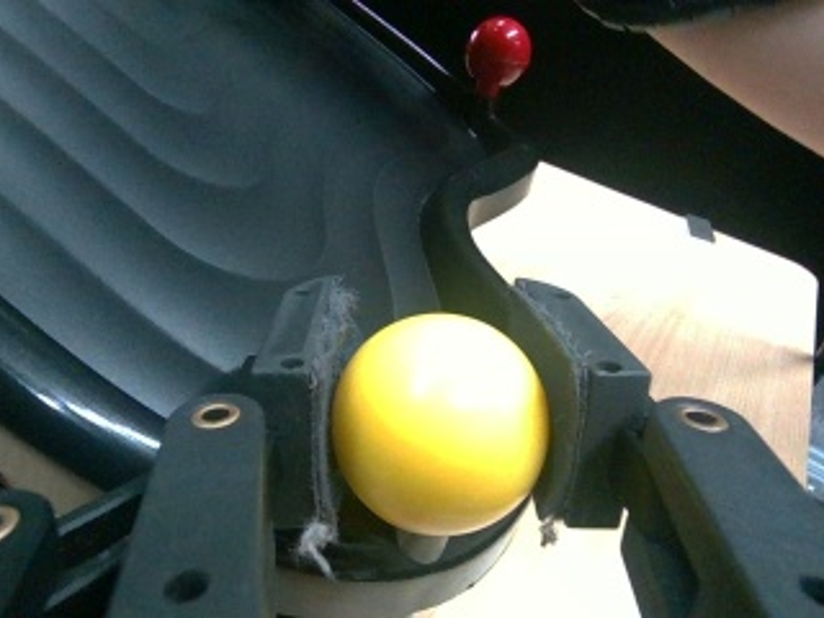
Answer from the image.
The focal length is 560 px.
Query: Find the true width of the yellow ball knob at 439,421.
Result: Approximately 2.9 centimetres.
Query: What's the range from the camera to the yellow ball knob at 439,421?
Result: Approximately 7.7 centimetres.
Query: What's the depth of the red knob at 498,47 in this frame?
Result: Approximately 28.3 centimetres.
